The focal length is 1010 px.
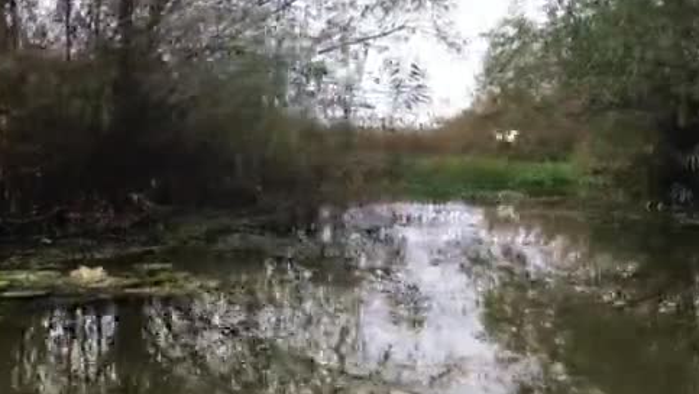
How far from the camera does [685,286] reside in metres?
8.88

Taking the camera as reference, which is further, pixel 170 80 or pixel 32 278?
pixel 170 80

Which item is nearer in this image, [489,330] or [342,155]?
[489,330]

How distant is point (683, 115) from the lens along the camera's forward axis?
15.8 meters

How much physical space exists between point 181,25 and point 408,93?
345 centimetres

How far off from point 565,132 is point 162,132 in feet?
29.1

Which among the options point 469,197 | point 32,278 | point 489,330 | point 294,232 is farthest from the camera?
point 469,197

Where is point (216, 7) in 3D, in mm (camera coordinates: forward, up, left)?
(12030, 2250, 1586)

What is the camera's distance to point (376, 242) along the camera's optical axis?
1196 centimetres

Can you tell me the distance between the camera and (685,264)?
10180mm

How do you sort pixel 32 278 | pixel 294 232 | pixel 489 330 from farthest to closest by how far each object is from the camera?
pixel 294 232, pixel 32 278, pixel 489 330

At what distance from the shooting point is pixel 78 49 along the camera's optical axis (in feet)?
37.1

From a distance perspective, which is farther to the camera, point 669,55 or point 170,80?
point 669,55

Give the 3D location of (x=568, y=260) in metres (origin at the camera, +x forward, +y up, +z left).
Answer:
(10.54, -0.65, -2.27)

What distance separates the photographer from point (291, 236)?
12.5m

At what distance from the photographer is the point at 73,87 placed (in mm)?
11013

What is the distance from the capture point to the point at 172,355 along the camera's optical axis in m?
6.37

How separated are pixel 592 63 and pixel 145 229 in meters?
7.40

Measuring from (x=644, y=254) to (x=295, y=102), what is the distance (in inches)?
190

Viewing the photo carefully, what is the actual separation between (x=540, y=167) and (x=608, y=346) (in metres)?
14.2

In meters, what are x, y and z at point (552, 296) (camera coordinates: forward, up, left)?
(8.31, -0.81, -1.66)

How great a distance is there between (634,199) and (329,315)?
11.0 m

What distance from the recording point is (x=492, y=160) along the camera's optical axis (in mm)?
20574
